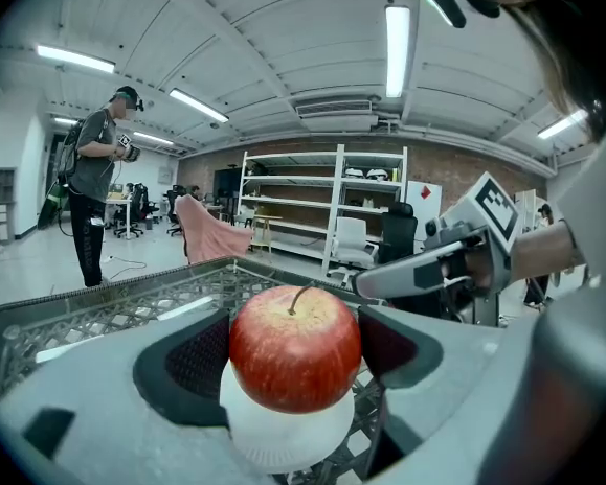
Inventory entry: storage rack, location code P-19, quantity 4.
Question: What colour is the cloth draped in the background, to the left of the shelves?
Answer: The cloth is pink.

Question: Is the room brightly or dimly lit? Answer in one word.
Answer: Brightly

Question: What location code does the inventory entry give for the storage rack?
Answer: The location code given is P-19.

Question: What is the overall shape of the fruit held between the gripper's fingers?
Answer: The fruit is roughly round.

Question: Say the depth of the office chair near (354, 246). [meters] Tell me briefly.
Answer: Seen from the camera, the office chair near (354, 246) lies at a depth of 2.33m.

